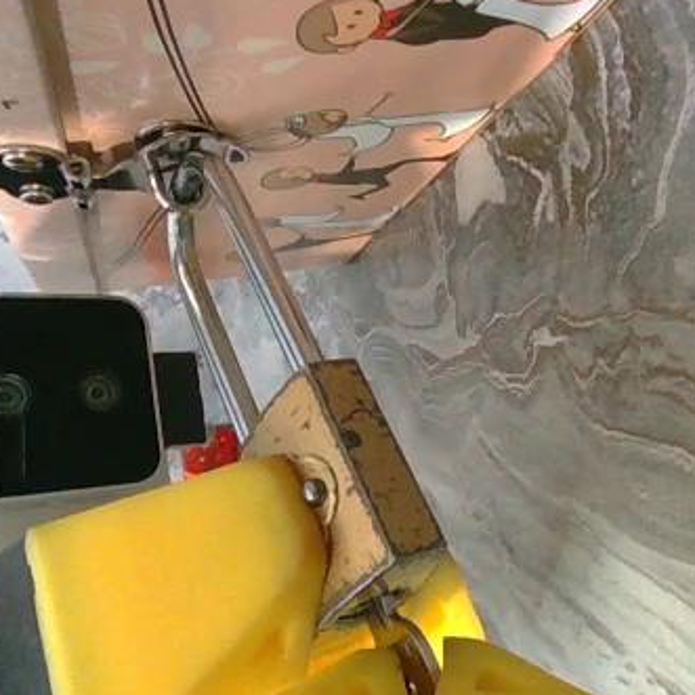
### A person stands in front of the camera, facing it. Which of their hands, left or right, is nearer to the hasp at (164, 154)?
right

### If you ran np.fliplr on the photo, which side would the hasp at (164, 154) appear on, left or right?
right

